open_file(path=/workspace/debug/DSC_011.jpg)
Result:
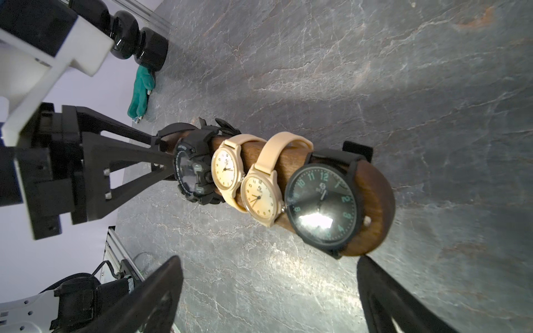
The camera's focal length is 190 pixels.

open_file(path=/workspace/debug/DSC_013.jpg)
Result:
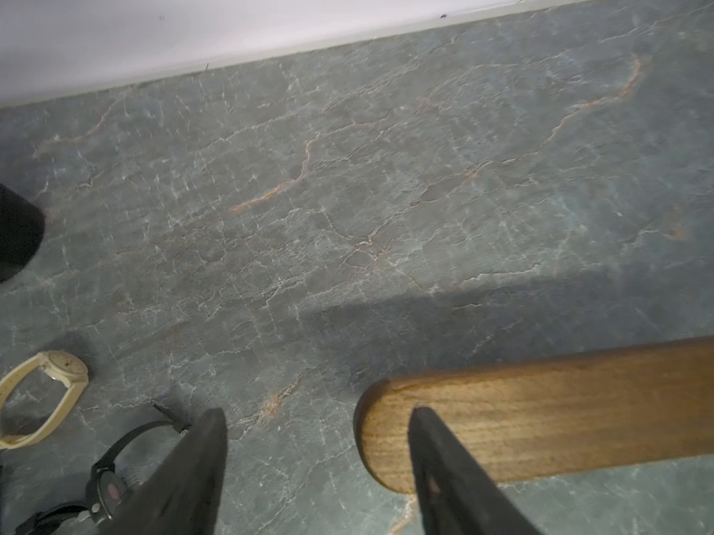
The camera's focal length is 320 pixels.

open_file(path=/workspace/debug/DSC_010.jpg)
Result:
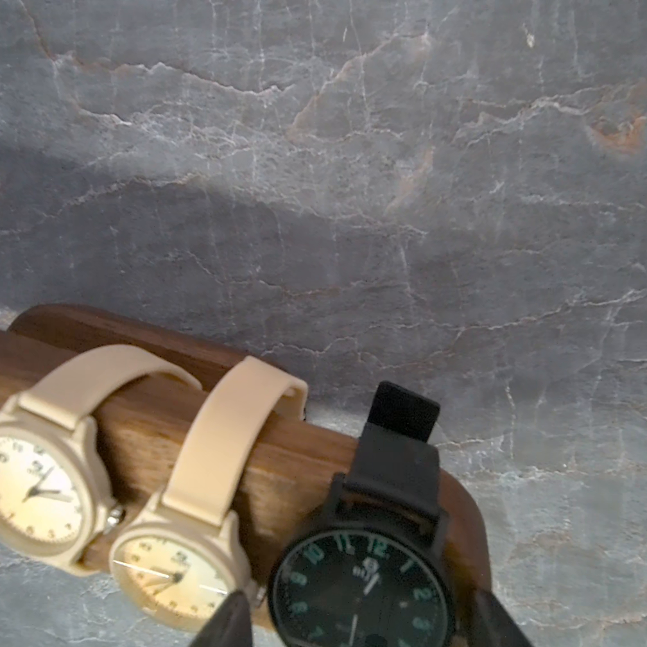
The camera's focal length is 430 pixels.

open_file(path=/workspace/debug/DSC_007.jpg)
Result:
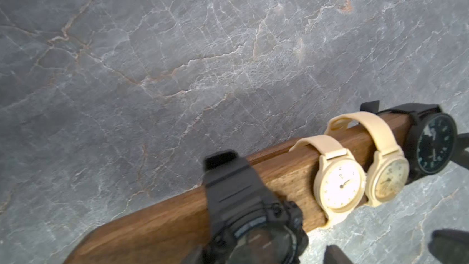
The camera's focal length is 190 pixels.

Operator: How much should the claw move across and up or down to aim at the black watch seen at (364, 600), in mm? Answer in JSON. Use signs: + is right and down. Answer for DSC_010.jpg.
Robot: {"right_mm": 1, "down_mm": -8}
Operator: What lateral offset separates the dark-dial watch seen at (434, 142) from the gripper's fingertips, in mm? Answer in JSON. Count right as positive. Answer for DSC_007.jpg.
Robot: {"right_mm": 114}
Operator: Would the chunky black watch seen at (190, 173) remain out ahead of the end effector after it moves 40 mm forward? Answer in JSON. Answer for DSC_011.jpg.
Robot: {"value": true}
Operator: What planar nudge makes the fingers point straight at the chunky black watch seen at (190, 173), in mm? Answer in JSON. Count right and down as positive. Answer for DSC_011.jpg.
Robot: {"right_mm": -68, "down_mm": -8}
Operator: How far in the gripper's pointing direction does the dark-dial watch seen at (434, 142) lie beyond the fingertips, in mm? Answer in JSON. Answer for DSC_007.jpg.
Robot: {"value_mm": 50}
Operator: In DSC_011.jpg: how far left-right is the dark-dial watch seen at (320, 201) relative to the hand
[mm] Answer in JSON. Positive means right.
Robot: {"right_mm": 26}
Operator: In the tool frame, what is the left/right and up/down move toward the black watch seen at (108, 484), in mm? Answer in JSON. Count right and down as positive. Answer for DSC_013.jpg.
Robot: {"right_mm": -133, "down_mm": 135}
